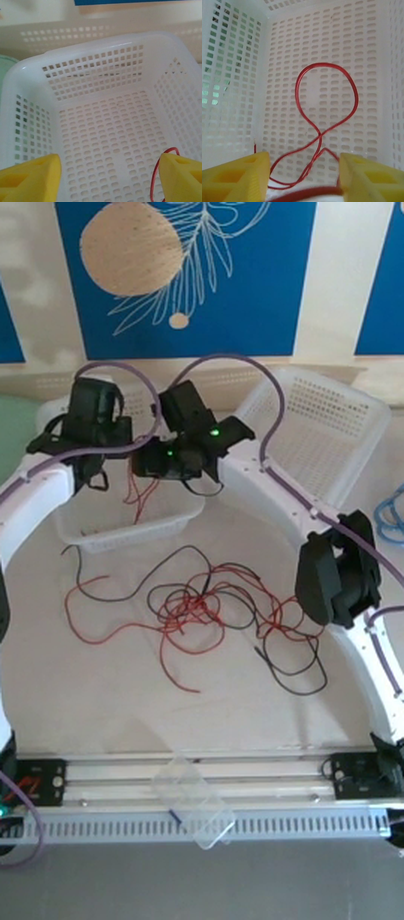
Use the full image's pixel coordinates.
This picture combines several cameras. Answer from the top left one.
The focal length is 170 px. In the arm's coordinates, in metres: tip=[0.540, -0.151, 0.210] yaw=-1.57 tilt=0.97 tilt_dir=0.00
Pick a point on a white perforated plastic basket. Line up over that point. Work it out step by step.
White perforated plastic basket: at (27, 67)
Where the gripper would land: (111, 183)
Error right in the image ≈ -0.119 m
Error up in the image ≈ 0.146 m
Image right, in the arm's axes = (cos(yaw), sin(yaw)) = (cos(-1.57), sin(-1.57)) = (0.001, -1.000)
Image up, in the arm's axes = (-sin(yaw), cos(yaw)) = (1.000, 0.001)
Move = error right · image right + error up · image up = -0.119 · (0.001, -1.000) + 0.146 · (1.000, 0.001) = (0.146, 0.119) m
Goal = tip + move = (0.540, -0.151) + (0.146, 0.119) = (0.686, -0.032) m
Distance to move = √(0.146² + 0.119²) = 0.188 m
Lined up before the move (within 0.02 m)? 0.188 ≥ 0.02, so no
